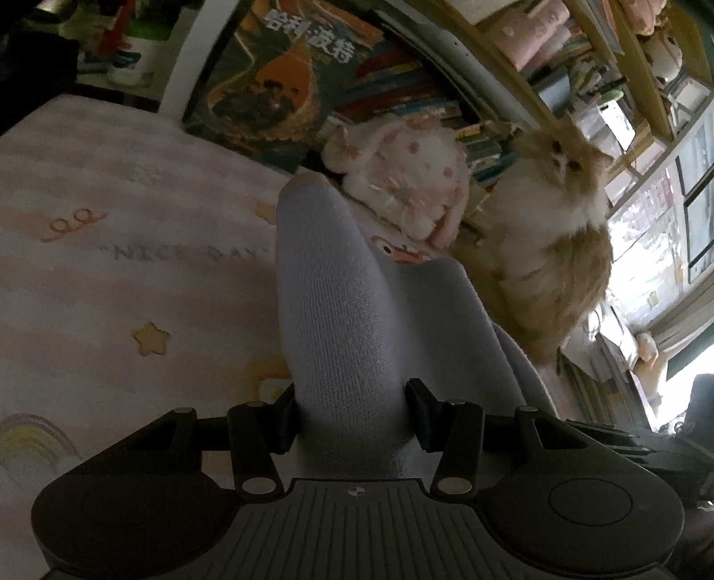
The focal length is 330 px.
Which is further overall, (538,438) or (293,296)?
(293,296)

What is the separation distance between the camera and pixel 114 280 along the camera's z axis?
7.18 inches

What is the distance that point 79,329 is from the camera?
0.488 feet

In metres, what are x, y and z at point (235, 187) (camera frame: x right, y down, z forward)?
(-0.132, -0.129, 0.326)

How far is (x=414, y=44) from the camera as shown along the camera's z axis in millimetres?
368

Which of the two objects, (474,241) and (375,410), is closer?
(375,410)

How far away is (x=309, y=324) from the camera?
0.140 m

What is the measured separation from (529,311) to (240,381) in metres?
0.448

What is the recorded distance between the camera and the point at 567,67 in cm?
39.3

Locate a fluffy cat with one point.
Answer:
(558,250)

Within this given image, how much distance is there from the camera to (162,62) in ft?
1.044

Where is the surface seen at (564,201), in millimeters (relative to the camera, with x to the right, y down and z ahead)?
(306, -157, 409)

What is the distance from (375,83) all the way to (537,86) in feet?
0.896

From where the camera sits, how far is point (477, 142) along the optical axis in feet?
1.842

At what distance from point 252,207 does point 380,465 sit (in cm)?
28.7

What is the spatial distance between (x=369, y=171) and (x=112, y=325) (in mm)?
376

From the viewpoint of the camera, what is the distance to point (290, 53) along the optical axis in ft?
0.999
